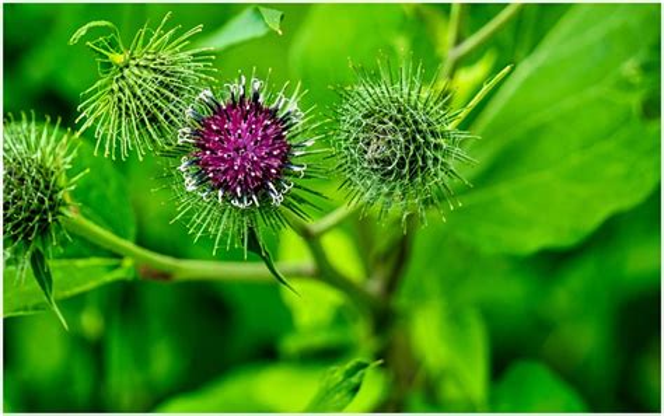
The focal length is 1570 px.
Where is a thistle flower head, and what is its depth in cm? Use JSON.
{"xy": [241, 160], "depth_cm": 28.9}
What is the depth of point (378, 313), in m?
0.387
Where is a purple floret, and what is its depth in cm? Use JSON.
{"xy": [243, 147], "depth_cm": 29.1}
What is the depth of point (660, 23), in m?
0.386
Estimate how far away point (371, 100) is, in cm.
29.4
